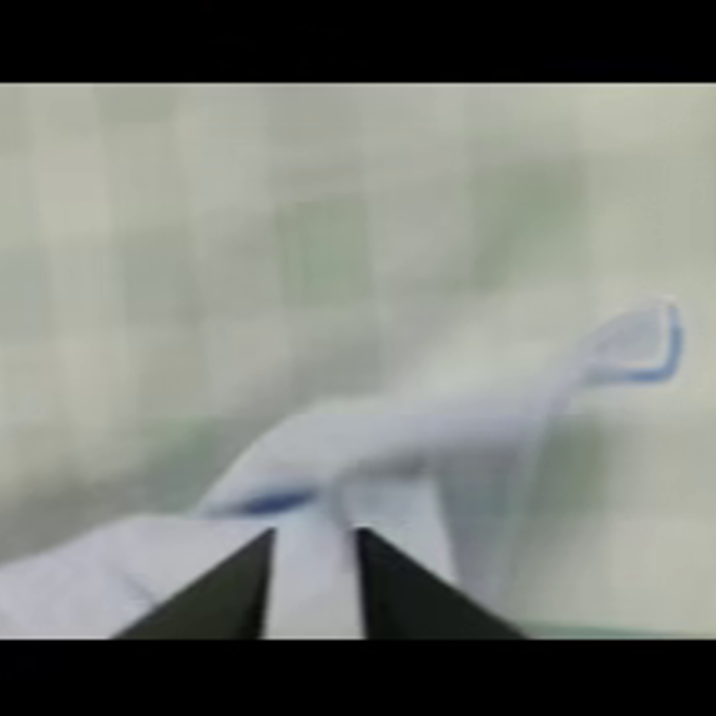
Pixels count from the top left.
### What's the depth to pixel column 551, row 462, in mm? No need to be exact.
~287 millimetres

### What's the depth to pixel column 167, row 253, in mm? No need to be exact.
~333 millimetres

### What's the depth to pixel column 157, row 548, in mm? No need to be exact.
~355 millimetres

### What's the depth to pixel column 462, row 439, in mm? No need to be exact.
~298 millimetres

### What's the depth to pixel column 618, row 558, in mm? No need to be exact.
~283 millimetres

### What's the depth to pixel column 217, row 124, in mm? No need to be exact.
~317 millimetres

